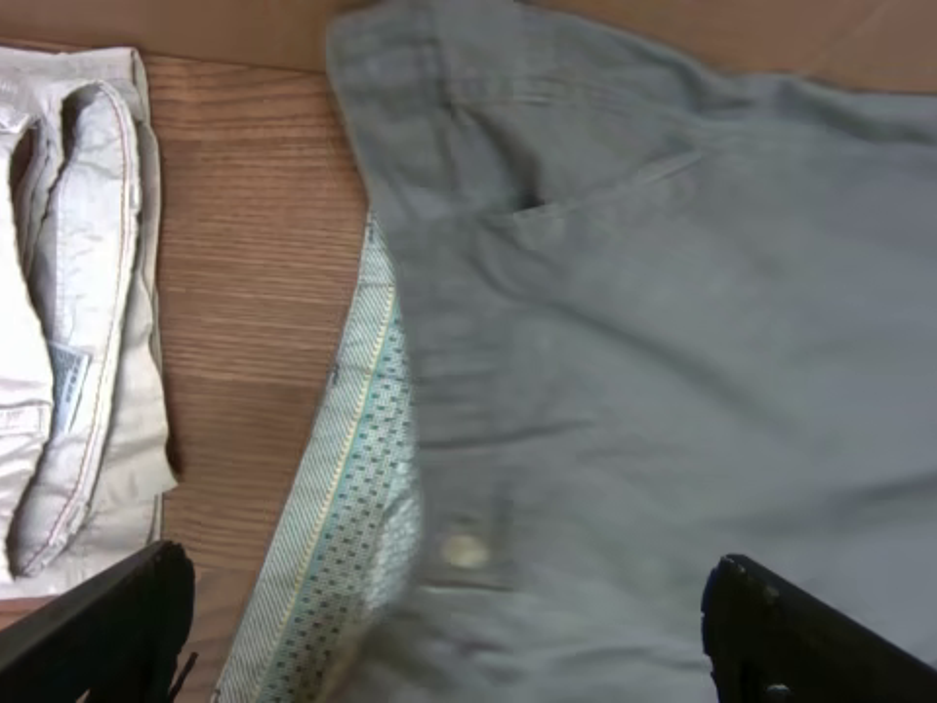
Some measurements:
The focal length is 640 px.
Q1. Along the gripper's forward direction, how far do the fingertips have left to the grey cloth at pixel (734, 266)?
A1. 9.9 in

Q2. Left of the end effector or right of it, where's the grey cloth?
A2. Right

